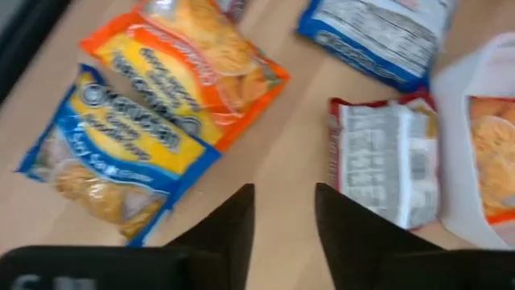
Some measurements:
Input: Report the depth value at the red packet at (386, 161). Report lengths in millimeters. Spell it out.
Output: two hundred thirty-nine millimetres
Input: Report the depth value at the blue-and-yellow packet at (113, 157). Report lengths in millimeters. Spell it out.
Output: two hundred fourteen millimetres
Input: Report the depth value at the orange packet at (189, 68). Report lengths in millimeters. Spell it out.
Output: two hundred nineteen millimetres
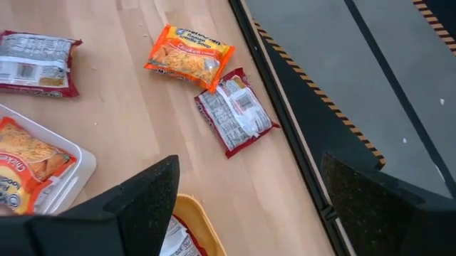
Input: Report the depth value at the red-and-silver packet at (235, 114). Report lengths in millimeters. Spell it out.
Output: four hundred twenty-five millimetres
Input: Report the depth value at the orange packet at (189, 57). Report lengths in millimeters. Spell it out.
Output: four hundred thirty-three millimetres
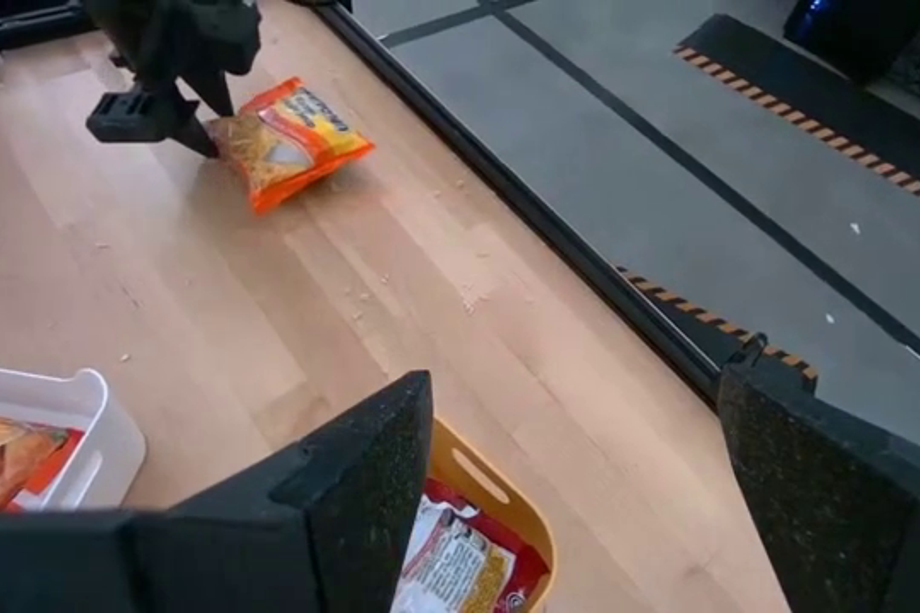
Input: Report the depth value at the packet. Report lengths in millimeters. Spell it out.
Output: four hundred eighty-five millimetres
